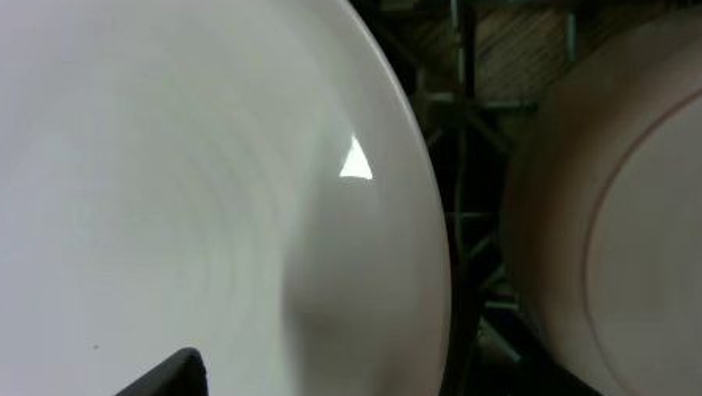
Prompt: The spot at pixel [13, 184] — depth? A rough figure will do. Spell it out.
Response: Seventeen centimetres.

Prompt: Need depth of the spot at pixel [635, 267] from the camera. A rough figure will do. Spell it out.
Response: Ten centimetres.

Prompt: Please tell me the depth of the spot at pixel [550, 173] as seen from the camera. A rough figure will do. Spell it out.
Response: Twelve centimetres.

